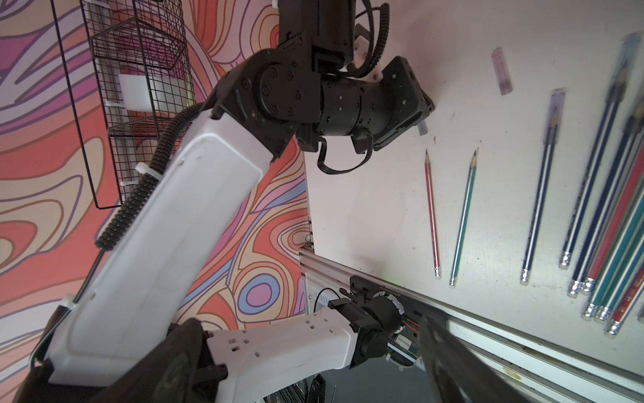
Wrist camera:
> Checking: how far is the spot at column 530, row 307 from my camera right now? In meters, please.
0.273 m
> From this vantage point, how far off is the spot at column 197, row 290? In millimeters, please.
532 mm
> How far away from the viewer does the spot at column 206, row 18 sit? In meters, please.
0.527 m
